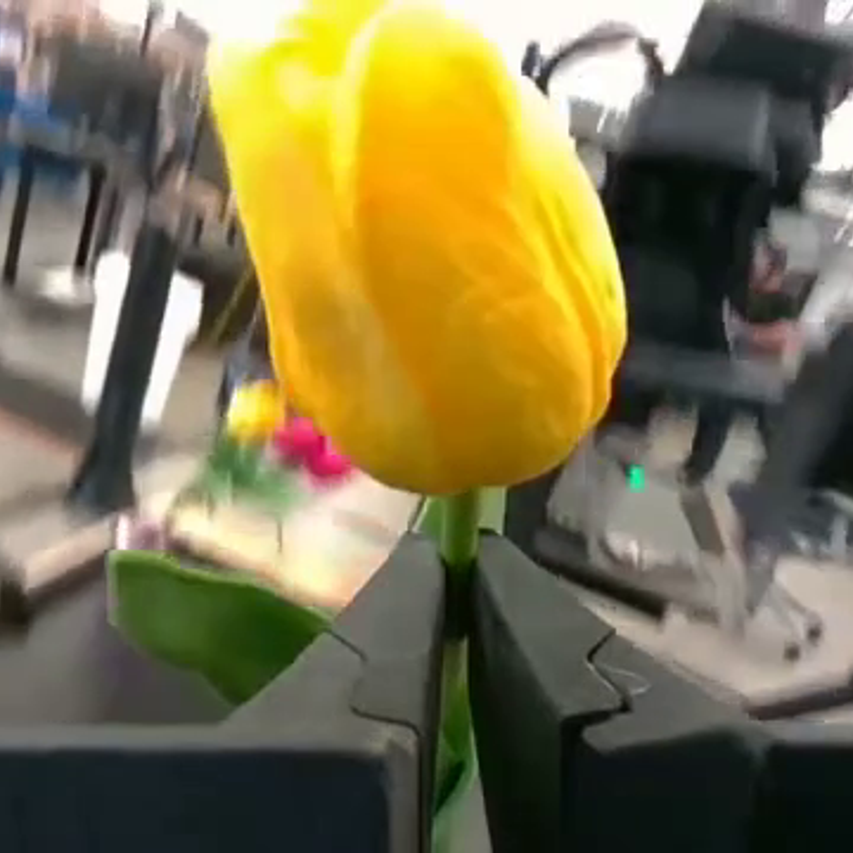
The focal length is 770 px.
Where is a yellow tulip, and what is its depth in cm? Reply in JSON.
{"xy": [430, 240], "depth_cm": 8.6}
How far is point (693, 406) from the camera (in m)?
0.261
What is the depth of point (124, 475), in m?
2.575
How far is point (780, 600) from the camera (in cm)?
349.4
